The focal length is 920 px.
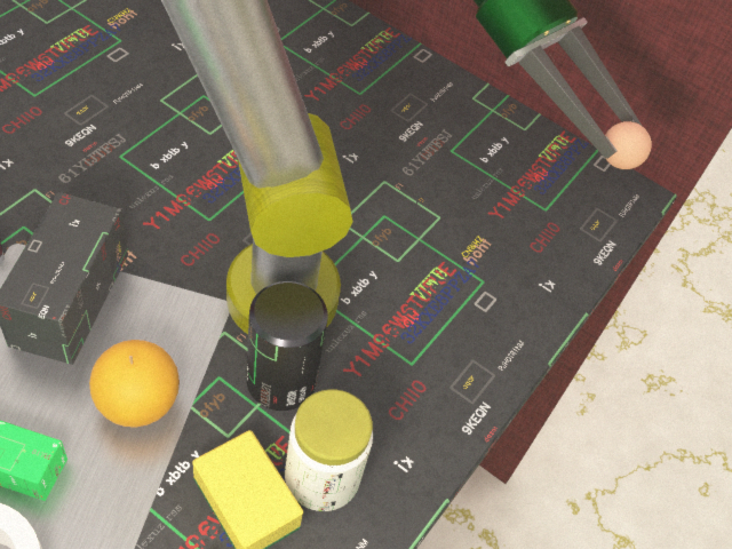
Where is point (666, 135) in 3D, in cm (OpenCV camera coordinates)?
(33.8, -15.6, 103.1)

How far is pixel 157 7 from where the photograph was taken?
45.28 inches

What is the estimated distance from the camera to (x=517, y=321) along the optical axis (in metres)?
0.940

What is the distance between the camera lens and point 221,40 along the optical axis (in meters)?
0.595

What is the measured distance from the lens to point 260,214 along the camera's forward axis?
0.728 meters

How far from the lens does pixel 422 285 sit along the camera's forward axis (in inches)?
37.48

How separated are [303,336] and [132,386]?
5.98 inches

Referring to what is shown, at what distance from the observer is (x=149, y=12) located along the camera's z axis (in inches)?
45.01

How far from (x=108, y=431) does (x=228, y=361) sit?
0.415ft

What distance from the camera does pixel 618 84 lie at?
3.372ft

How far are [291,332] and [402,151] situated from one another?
0.372 meters

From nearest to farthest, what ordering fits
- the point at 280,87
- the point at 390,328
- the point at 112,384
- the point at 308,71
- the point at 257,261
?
the point at 280,87
the point at 112,384
the point at 257,261
the point at 390,328
the point at 308,71

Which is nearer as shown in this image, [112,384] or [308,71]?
[112,384]

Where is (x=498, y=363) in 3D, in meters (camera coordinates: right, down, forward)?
(0.131, 0.088, 0.908)

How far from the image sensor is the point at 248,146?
688mm

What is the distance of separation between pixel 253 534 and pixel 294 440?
0.084 m

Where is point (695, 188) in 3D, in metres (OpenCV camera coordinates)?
(0.821, -0.215, 2.281)

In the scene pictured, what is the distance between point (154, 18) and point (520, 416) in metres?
0.885

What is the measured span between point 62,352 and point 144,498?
0.512 feet

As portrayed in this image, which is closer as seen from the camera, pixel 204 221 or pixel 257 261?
pixel 257 261

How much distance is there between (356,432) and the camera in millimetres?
725

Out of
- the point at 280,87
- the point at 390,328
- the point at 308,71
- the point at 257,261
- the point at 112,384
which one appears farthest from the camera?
the point at 308,71
